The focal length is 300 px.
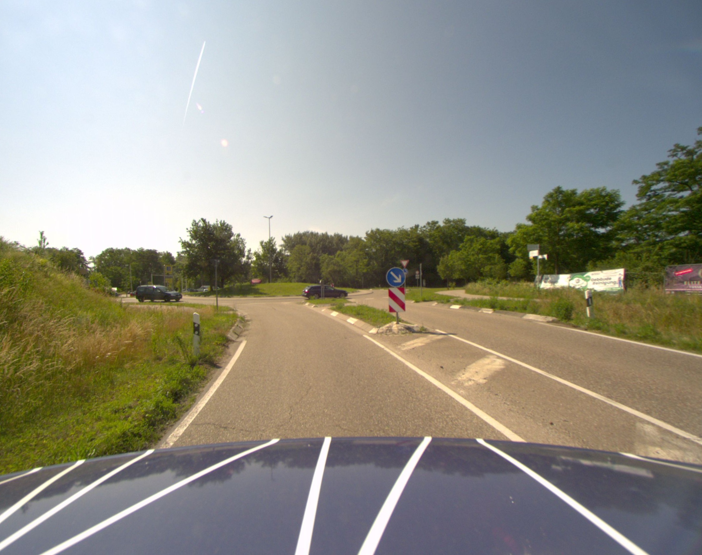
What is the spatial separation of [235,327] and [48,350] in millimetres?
5704

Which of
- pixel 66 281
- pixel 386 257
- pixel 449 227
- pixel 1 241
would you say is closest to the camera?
pixel 1 241

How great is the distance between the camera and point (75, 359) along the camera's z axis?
17.1 feet

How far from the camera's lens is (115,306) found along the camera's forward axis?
1288 centimetres

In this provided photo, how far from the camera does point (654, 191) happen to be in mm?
42477

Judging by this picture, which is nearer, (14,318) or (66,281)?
(14,318)

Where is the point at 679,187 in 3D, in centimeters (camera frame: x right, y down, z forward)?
(3977, -1083, 4001)

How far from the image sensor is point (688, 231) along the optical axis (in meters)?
38.3

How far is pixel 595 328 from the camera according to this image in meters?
8.16

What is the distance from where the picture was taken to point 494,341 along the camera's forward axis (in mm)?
8135

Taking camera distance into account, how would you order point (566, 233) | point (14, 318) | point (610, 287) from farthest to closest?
point (566, 233), point (610, 287), point (14, 318)

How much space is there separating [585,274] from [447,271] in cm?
3072

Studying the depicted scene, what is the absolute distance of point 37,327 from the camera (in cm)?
568

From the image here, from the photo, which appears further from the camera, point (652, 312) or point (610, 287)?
point (610, 287)

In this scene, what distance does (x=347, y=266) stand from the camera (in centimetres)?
7124

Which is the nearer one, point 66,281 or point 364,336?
point 364,336

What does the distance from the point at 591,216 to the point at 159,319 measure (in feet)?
95.9

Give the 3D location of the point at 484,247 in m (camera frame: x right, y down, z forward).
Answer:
(14.34, -3.26, 33.73)

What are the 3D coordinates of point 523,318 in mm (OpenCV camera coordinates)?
(6337, 1535, 11506)

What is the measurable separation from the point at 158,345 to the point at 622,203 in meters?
32.1

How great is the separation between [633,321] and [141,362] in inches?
577

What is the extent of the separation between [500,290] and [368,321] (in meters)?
19.7

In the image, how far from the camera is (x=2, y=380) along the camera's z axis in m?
3.36
